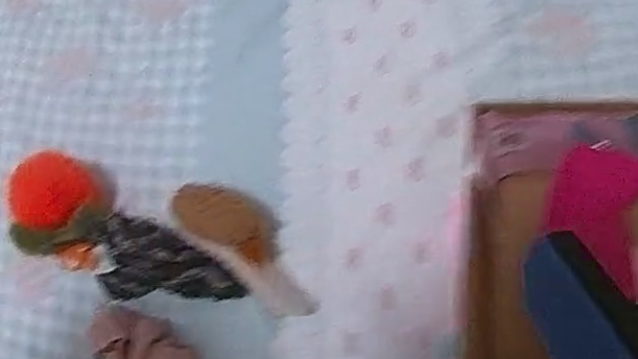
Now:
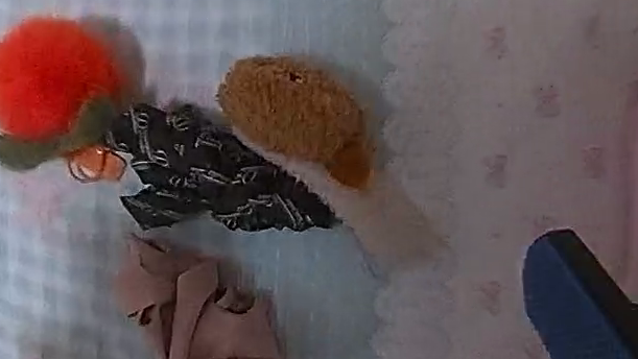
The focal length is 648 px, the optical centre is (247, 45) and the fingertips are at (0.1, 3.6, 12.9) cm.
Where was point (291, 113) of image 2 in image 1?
[216, 214]
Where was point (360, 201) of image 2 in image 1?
[261, 276]
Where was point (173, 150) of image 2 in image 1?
[137, 241]
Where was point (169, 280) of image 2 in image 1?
[129, 326]
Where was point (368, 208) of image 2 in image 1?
[266, 281]
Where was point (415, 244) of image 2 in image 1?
[298, 309]
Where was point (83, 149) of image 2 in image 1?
[71, 244]
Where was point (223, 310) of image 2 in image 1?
[167, 345]
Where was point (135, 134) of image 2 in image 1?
[110, 232]
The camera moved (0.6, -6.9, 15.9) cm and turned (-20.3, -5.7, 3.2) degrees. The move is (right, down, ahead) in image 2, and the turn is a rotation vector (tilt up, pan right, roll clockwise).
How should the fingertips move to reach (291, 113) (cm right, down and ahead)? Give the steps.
Same point in image 1: (216, 214)
Lens distortion: small
With the camera's turn undone = (216, 214) rotated by (20.3, 5.7, -3.2) degrees = (284, -20)
Parallax in y = -20 - 113 = -133 px
Pixels from centre = -20 - 45 = -65 px
Depth = (focal length * move down - pixels from centre * move ahead) / parallax = (648 * (-6.9) - (-65) * 15.9) / (-133) = (-4471.2 - (-1033.5)) / (-133) = -3437.7 / (-133) = 25.8 cm
Right of the camera = (x - centre x) * depth / focal length = (291 - 247) * 25.8 / 648 = 1.8 cm
Down from the camera = (y - centre y) * depth / focal length = (113 - 45) * 25.8 / 648 = 2.7 cm
Offset = (right, down, depth) - fingertips = (1.8, 2.7, 25.8) - (0.1, 3.6, 12.9) = (1.7, -0.9, 12.9) cm
Would closing now pinch that exact spot? no
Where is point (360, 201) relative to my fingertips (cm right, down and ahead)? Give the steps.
Same point in image 1: (261, 276)
Lens distortion: small
With the camera's turn undone = (261, 276) rotated by (20.3, 5.7, -3.2) degrees = (330, 35)
Parallax in y = 35 - 201 = -166 px
Pixels from centre = 35 - 45 = -10 px
Depth = (focal length * move down - pixels from centre * move ahead) / parallax = (648 * (-6.9) - (-10) * 15.9) / (-166) = (-4471.2 - (-159)) / (-166) = -4312.2 / (-166) = 26.0 cm
Right of the camera: about 4.7 cm
Down from the camera: about 6.5 cm
Offset = (right, down, depth) - fingertips = (4.7, 6.5, 26.0) - (0.1, 3.6, 12.9) = (4.6, 2.9, 13.1) cm
Would closing now pinch that exact spot? no
